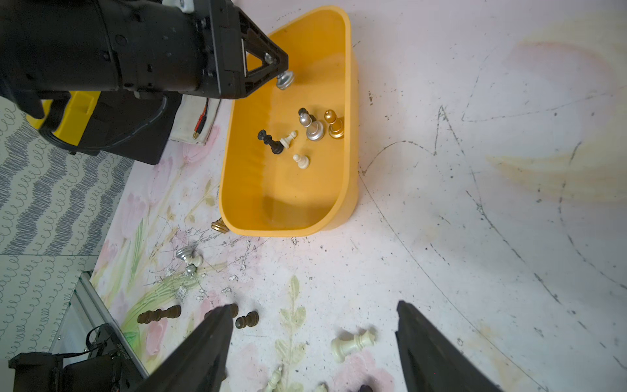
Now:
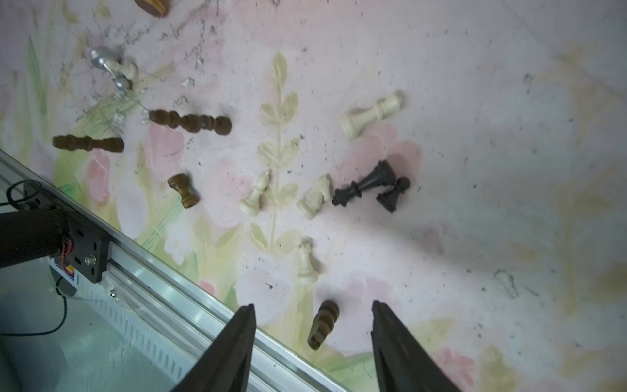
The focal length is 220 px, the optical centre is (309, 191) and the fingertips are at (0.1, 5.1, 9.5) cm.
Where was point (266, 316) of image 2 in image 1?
out of view
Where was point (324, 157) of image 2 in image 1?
[322, 366]
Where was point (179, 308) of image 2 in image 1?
out of view
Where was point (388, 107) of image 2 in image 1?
[363, 342]
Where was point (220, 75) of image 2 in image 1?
[256, 279]
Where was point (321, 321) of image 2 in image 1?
out of view
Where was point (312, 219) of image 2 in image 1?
out of view
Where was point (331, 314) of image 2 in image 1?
out of view
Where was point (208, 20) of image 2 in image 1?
[252, 241]
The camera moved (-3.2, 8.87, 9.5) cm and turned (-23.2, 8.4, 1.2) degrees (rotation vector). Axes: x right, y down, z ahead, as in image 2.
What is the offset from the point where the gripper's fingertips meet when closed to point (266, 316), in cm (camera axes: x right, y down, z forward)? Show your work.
Same point in image 1: out of view, so can't triangulate
Estimated depth ≈ 21.1 cm
Right of the camera ≈ -4.2 cm
Down from the camera ≈ 11.2 cm
Offset = (right, down, depth) - fingertips = (-4.2, 11.2, 21.1) - (0.1, 5.1, 9.5) = (-4.3, 6.1, 11.6) cm
If I closed now, would that point be between the fingertips? no
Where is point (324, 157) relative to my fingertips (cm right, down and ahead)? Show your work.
Same point in image 1: (322, 366)
Lens distortion: small, but non-square pixels can throw off triangulation
Estimated depth ≈ 17.3 cm
Right of the camera ≈ 1.1 cm
Down from the camera ≈ -2.5 cm
Offset = (right, down, depth) - fingertips = (1.1, -2.5, 17.3) - (0.1, 5.1, 9.5) = (1.0, -7.6, 7.8) cm
If I closed now, would that point be between the fingertips? no
